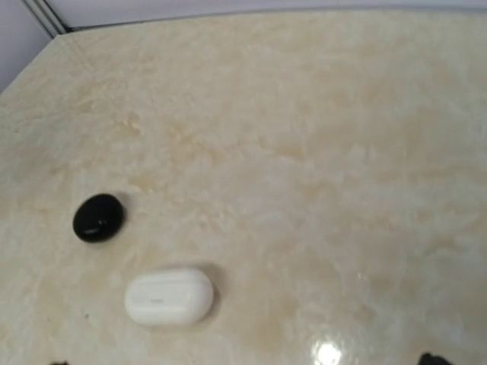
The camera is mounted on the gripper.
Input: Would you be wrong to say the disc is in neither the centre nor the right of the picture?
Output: no
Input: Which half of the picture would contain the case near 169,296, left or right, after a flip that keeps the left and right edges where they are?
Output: left
